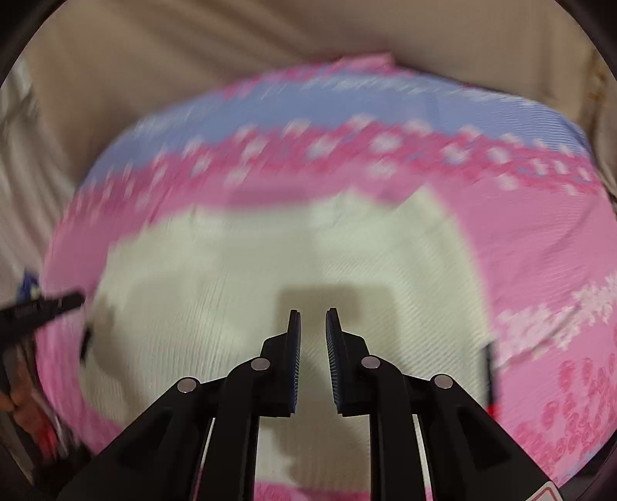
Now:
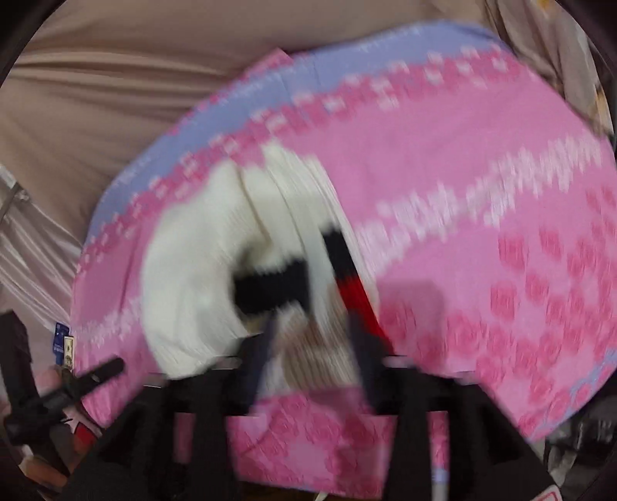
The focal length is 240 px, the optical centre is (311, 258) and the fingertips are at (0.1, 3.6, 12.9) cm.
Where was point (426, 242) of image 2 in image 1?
[524, 359]
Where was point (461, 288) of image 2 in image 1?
[532, 404]
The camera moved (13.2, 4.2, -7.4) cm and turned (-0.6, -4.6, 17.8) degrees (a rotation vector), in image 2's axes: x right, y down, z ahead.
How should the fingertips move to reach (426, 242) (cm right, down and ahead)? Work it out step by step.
In image 1: (524, 359)
Lens distortion: too large to triangulate
Depth by eye ~ 20.1 cm
Right of the camera ~ 10.5 cm
Down from the camera ~ -1.5 cm
From the fingertips = (right, down, depth) - fingertips = (10.5, -1.5, 20.1) - (0.1, 3.6, 12.9) = (10.4, -5.1, 7.2) cm
Is that point where the fingertips would close? no
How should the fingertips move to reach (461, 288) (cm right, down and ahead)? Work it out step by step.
In image 1: (532, 404)
Lens distortion: too large to triangulate
Depth by eye ~ 17.5 cm
Right of the camera ~ 12.8 cm
Down from the camera ~ 2.6 cm
From the fingertips = (right, down, depth) - fingertips = (12.8, 2.6, 17.5) - (0.1, 3.6, 12.9) = (12.7, -1.0, 4.6) cm
Is that point where the fingertips would close? no
